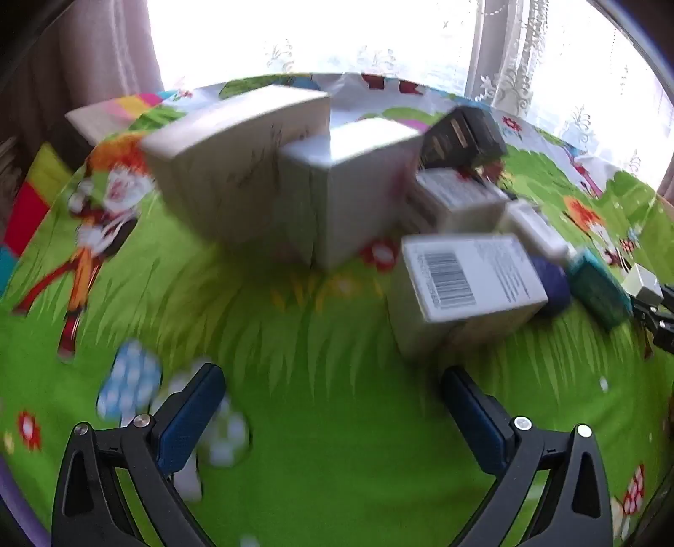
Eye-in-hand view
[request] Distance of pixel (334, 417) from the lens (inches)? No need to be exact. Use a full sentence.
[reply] The range from the camera to pixel (334, 417) is 4in.
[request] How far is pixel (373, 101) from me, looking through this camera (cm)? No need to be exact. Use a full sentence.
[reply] Measured from the camera, pixel (373, 101) is 35cm away.
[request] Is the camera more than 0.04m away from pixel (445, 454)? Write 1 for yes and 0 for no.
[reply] 1
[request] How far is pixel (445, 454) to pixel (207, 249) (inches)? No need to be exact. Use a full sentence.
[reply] The real-world distance between pixel (445, 454) and pixel (207, 249) is approximately 8in.
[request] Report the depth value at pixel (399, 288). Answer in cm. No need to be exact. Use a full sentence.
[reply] The estimated depth of pixel (399, 288) from the camera is 13cm.
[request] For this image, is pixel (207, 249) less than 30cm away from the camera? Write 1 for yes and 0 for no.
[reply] 1
